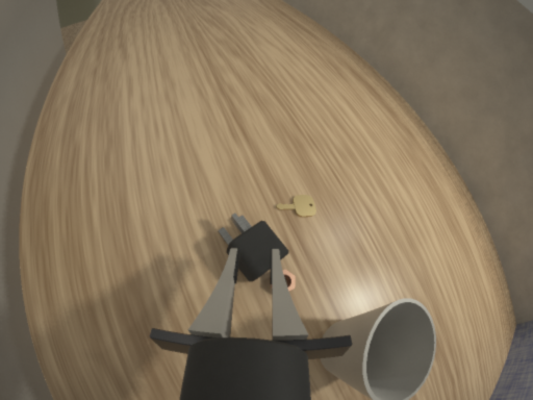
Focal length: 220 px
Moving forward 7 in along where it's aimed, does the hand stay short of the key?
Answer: no
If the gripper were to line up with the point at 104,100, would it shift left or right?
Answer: Aligning the TCP with the point at 104,100 requires a shift to the left.
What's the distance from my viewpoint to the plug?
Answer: The distance from the camera to the plug comes out to 6.8 in.
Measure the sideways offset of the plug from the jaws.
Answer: The TCP must translate sideways to align with the plug, by 0.1 in to the left.
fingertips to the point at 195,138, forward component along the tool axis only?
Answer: For the fingertips to be even with the point at 195,138, the arm must advance 5.5 in.
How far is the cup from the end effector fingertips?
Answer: The distance from the fingertips to the cup is 6.4 in.
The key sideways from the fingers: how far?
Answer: I need to move sideways to line up with the key, and the move is 1.7 in to the right.
